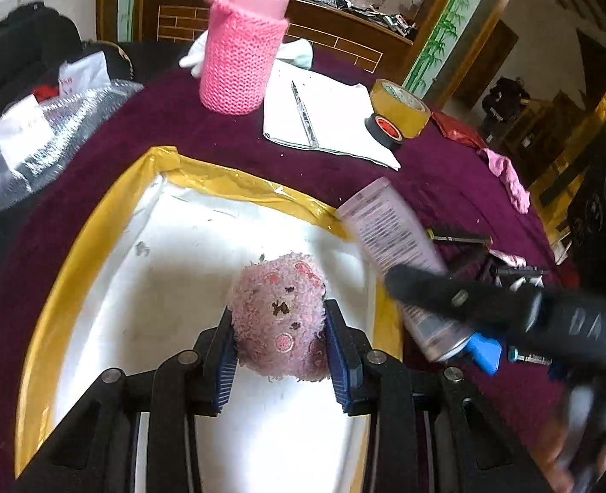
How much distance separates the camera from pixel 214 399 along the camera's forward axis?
63mm

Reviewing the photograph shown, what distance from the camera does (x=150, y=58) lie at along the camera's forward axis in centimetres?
67.4

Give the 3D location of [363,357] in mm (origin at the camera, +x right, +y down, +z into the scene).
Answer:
(20, 36, 79)

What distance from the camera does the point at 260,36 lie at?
184 mm

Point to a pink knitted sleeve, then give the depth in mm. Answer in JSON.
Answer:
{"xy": [243, 49], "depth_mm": 190}

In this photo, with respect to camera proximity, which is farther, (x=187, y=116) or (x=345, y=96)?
(x=345, y=96)

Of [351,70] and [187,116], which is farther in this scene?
[351,70]

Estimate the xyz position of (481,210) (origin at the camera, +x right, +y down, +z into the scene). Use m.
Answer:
(0.290, -0.055, 0.352)

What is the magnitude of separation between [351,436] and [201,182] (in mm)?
196

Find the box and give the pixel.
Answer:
[93,258]

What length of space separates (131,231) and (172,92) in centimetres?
20.0

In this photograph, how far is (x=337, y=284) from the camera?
18.5cm

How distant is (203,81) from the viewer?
0.748ft

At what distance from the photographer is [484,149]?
47.1 cm

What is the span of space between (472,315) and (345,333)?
5.1 centimetres

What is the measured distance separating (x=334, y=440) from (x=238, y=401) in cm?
6.8

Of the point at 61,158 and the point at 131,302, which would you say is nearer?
the point at 131,302

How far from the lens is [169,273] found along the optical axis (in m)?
0.151

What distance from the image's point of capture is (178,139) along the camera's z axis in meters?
0.214
